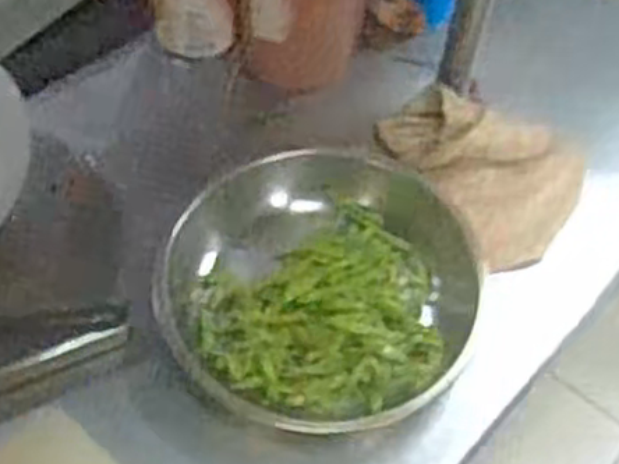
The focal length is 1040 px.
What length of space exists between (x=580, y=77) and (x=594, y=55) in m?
0.023

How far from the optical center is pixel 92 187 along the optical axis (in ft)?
2.412

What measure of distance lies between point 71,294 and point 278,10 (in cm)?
23.7

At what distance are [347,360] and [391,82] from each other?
269mm

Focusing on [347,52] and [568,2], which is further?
[568,2]

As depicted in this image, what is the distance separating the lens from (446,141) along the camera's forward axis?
0.725 m

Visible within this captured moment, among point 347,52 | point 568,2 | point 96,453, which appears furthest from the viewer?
point 568,2

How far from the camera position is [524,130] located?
0.732 meters

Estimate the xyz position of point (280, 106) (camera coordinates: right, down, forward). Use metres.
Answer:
(-0.024, -0.101, 0.844)

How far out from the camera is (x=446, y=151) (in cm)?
72.6

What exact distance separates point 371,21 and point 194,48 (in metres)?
0.141

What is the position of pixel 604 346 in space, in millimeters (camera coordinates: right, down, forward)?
(446, 174, 1599)

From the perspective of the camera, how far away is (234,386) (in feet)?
2.149

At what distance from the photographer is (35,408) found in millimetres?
645

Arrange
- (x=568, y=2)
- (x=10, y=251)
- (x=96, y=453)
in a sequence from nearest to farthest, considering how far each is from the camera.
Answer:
(x=96, y=453)
(x=10, y=251)
(x=568, y=2)

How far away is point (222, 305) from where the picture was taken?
69.6 centimetres

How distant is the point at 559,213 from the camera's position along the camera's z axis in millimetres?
743

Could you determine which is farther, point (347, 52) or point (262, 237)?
point (347, 52)

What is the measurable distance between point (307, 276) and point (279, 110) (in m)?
0.219

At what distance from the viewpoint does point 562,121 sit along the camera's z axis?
0.931 meters

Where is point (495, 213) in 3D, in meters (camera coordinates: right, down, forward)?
(0.128, -0.012, 0.727)

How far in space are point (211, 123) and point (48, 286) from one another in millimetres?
198

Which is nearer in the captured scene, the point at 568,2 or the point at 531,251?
the point at 531,251
